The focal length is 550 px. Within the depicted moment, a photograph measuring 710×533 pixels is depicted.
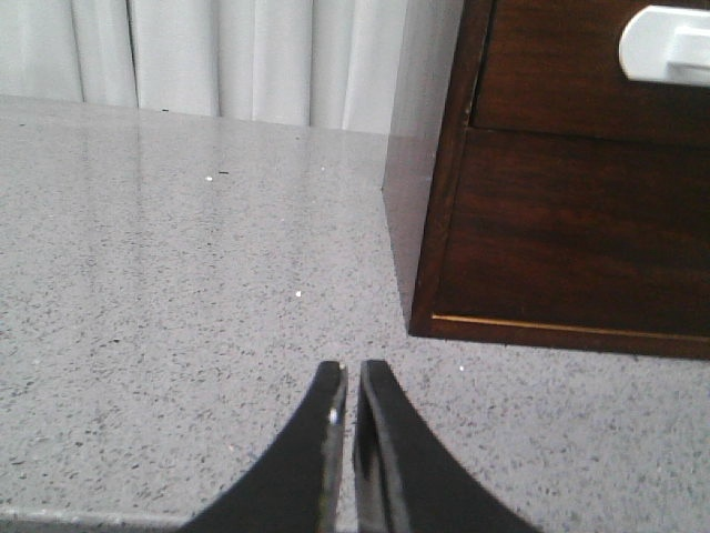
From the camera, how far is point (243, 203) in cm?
47.2

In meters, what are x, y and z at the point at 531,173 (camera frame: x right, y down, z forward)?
(0.086, -0.034, 0.267)

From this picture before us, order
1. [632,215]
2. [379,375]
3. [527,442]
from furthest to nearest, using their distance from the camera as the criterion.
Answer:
[632,215] > [527,442] > [379,375]

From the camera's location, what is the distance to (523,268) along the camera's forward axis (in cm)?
28.8

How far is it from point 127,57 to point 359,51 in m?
0.307

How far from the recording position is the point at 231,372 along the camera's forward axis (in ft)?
0.859

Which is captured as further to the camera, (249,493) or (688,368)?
(688,368)

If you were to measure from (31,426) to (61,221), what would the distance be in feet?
0.714

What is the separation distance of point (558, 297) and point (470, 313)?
4.7 centimetres

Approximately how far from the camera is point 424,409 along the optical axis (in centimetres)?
25.2

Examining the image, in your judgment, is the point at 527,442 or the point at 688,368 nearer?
the point at 527,442

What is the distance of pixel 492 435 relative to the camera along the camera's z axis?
24.0cm

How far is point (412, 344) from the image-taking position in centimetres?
29.8

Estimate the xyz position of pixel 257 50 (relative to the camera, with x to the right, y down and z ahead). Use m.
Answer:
(-0.128, -0.254, 0.721)

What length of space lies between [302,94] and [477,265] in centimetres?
52.2

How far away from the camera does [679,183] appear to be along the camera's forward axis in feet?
0.869

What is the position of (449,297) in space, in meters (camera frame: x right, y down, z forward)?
(0.051, 0.029, 0.297)

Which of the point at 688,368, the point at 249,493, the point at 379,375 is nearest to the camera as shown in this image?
the point at 249,493

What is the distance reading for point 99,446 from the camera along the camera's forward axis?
21.4 cm

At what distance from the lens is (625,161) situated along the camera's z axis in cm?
26.2

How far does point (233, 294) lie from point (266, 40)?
488 mm

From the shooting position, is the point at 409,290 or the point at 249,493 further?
the point at 409,290

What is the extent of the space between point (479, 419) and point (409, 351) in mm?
55
